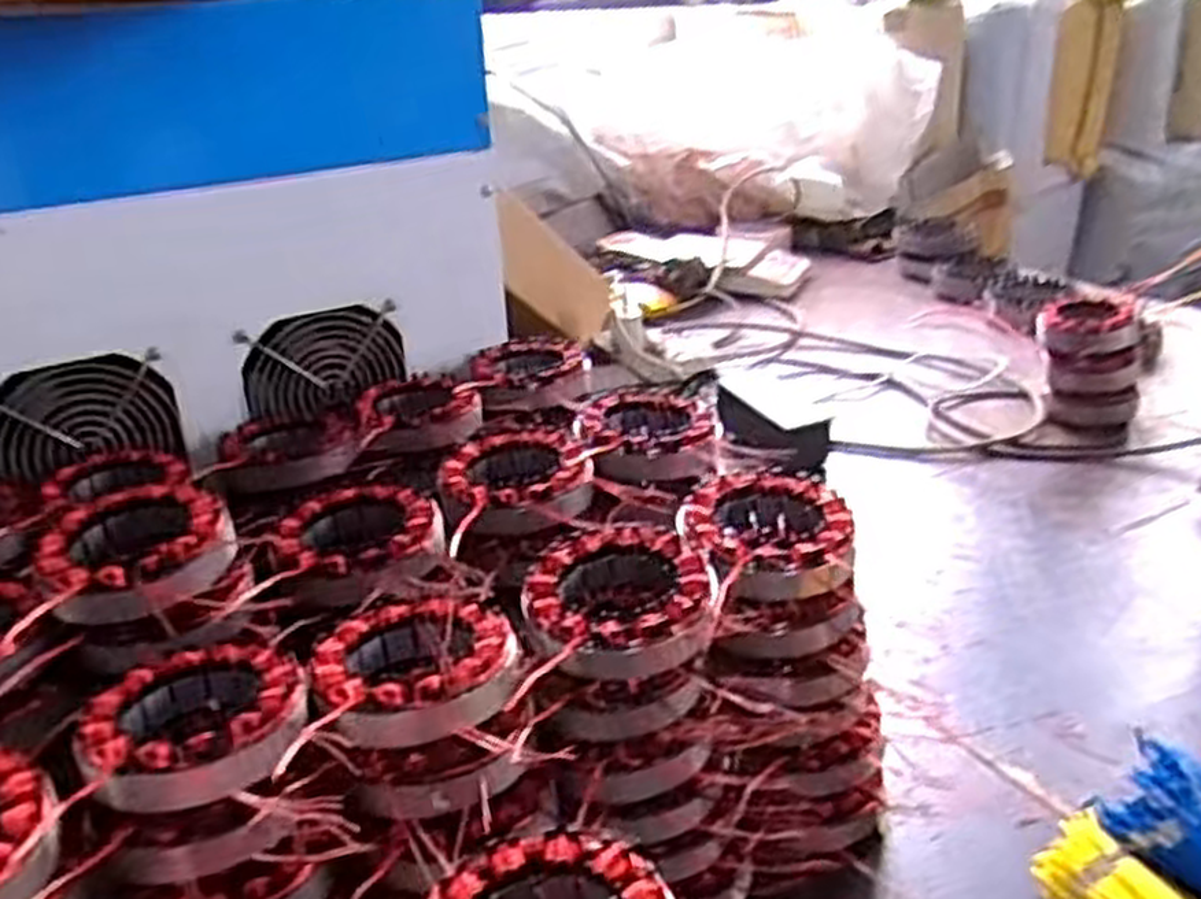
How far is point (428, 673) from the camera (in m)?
0.453
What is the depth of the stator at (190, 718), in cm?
43.1
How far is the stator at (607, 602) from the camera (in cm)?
50.2
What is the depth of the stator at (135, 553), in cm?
51.1
